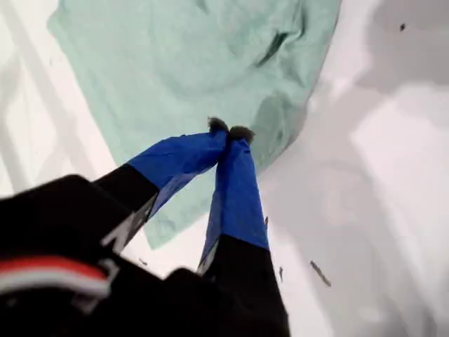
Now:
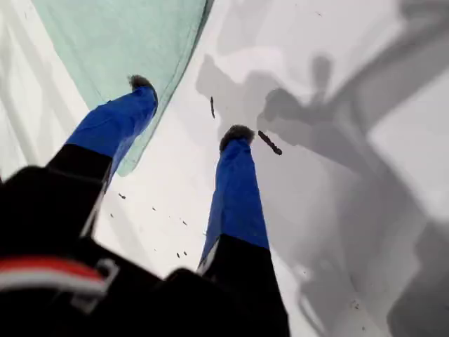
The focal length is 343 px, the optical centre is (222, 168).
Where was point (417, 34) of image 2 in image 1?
out of view
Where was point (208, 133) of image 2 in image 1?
[287, 257]
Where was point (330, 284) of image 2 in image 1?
out of view
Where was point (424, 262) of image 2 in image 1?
out of view
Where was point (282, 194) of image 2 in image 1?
[346, 326]
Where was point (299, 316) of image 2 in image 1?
out of view
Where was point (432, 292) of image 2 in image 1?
out of view
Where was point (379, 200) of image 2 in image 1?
out of view
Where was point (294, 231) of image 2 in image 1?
out of view
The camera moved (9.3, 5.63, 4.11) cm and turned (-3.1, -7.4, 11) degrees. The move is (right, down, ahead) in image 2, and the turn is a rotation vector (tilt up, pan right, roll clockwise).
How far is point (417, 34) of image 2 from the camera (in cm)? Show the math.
Match in image 1: out of view, so can't triangulate
Depth ≈ 10.5 cm
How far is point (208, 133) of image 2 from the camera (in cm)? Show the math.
Match in image 1: (287, 257)
Lens distortion: small
With the camera's turn undone = (287, 257) rotated by (3.1, 7.4, -11) degrees = (348, 222)
Parallax in x = 348 - 208 = 140 px
Pixels from centre = 348 - 222 = 126 px
Depth = (focal length × move right - pixels from centre × move ahead) / parallax = (343 × 9.3 - 126 × 4.11) / 140 = (3189.9 - 517.86) / 140 = 2672.04 / 140 = 19.1 cm
